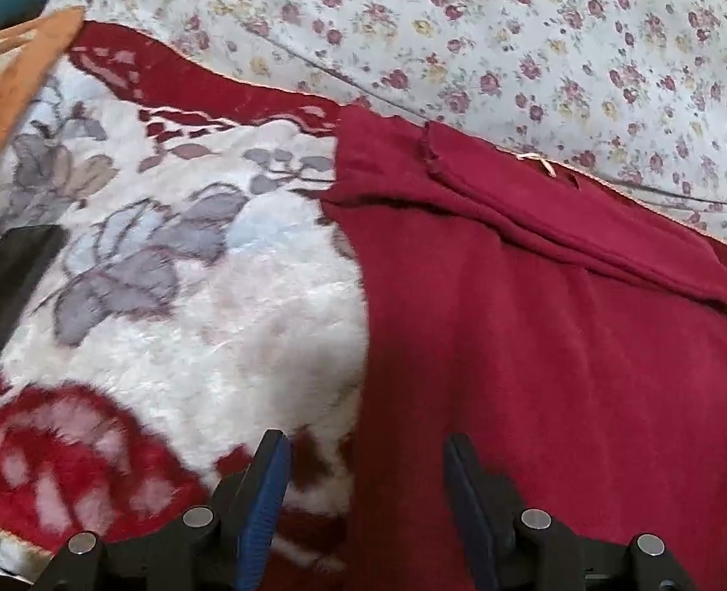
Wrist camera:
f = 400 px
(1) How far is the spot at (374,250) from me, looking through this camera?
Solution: 8.8 in
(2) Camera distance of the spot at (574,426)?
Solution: 6.4 in
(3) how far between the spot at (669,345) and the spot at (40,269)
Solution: 17.1 in
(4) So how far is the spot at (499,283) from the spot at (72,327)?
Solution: 9.3 in
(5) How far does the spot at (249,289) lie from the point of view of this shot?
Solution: 8.3 in
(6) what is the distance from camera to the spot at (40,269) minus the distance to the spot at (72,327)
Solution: 1.2 in
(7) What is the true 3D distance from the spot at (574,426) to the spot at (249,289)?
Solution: 7.0 in
